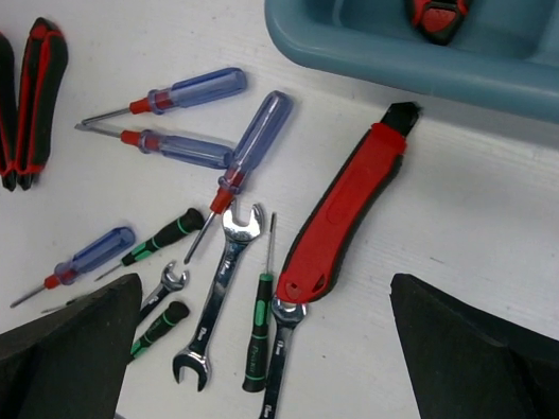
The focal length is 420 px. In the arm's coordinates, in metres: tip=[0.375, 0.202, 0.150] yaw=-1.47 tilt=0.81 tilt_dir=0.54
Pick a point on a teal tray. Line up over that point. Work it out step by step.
Teal tray: at (349, 41)
Spot straight below the gripper: (354, 228)
Offset right in the picture: about 0.014 m
Offset up in the picture: about 0.098 m
Picture right, in the arm's axes = (cos(yaw), sin(yaw)) = (cos(-1.47), sin(-1.47)) = (0.101, -0.995)
Picture up, in the arm's axes = (-sin(yaw), cos(yaw)) = (0.995, 0.101)
Move = offset right * picture right + offset up * picture up = 0.014 * (0.101, -0.995) + 0.098 * (0.995, 0.101) = (0.099, -0.004) m
Target = tip + move = (0.375, 0.202) + (0.099, -0.004) = (0.474, 0.198) m
Distance to move = sqrt(0.099^2 + (-0.004)^2) = 0.099 m
Lined up before moving (within 0.02 m)? 0.099 >= 0.02, so no
